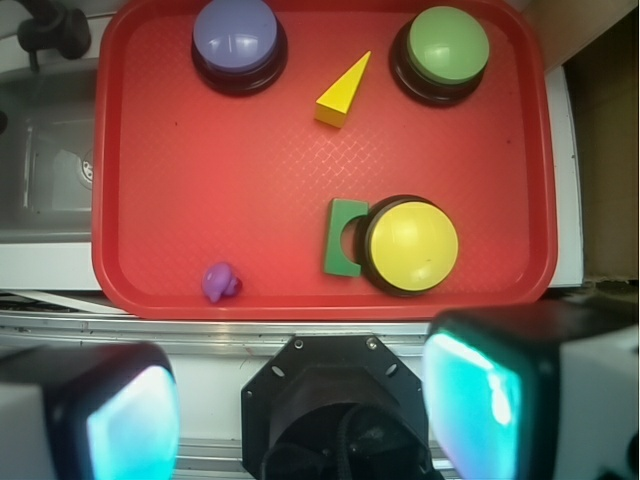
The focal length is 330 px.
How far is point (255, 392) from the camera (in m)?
0.26
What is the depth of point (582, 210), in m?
0.29
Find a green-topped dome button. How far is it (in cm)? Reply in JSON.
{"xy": [447, 45], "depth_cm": 26.6}
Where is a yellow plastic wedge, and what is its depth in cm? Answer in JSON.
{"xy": [342, 92], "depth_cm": 27.1}
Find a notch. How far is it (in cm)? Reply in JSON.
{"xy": [345, 239], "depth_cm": 28.4}
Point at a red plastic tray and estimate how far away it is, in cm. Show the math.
Pixel: (151, 200)
Endpoints: (94, 160), (552, 160)
Apparent span = 552 - 94 = 458 px
True span: about 41.0 cm
Depth = focal length * true span / apparent span = 330 * 41.0 / 458 = 29.5 cm
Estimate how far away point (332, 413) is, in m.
0.20
